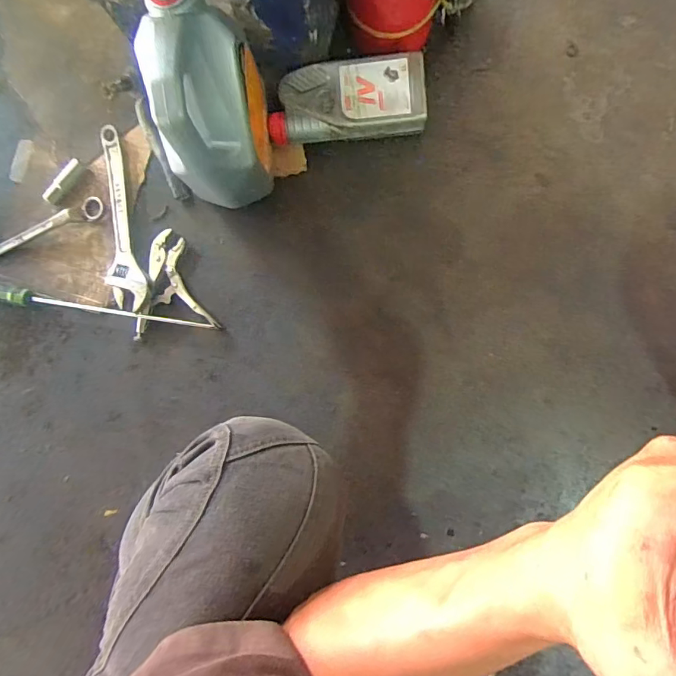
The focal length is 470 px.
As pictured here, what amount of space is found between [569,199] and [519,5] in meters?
0.310

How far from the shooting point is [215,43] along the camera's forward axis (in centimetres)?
51.3

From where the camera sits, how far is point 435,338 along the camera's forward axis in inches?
28.97

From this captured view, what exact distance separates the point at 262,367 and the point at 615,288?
56.1 cm

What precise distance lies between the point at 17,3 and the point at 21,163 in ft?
0.784

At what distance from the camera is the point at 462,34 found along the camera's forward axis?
0.726 m

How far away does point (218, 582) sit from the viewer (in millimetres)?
319

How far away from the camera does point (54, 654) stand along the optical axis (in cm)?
77.7

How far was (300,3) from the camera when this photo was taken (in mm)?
565

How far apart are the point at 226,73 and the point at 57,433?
62.7 cm

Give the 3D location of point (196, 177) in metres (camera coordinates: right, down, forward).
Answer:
(-0.172, -0.196, 0.573)

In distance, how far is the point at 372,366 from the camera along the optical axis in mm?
741

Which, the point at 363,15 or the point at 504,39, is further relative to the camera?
the point at 504,39

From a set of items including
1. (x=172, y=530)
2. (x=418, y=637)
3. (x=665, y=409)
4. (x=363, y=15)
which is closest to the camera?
(x=418, y=637)

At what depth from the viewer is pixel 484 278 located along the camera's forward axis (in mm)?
725

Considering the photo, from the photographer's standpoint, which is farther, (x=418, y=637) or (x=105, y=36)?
(x=105, y=36)

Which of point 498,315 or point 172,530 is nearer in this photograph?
point 172,530

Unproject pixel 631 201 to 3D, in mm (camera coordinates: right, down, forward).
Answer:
(454, -211, 726)

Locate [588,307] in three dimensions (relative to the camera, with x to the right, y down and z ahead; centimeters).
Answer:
(38.6, -4.7, 72.1)

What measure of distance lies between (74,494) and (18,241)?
16.57 inches

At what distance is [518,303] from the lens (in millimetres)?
722

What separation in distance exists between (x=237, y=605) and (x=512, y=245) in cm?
61.9

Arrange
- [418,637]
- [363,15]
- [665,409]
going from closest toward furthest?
[418,637], [363,15], [665,409]
